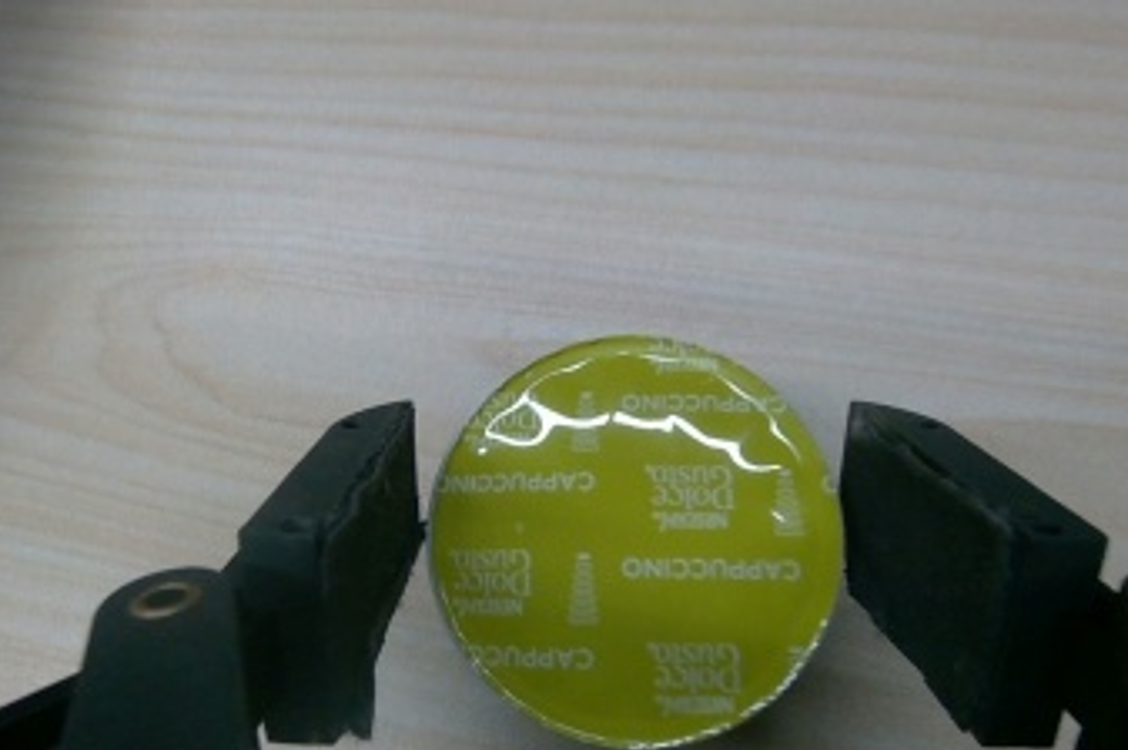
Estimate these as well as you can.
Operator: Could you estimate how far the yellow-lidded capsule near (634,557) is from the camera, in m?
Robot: 0.08 m
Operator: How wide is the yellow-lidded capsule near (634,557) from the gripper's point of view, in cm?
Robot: 4 cm
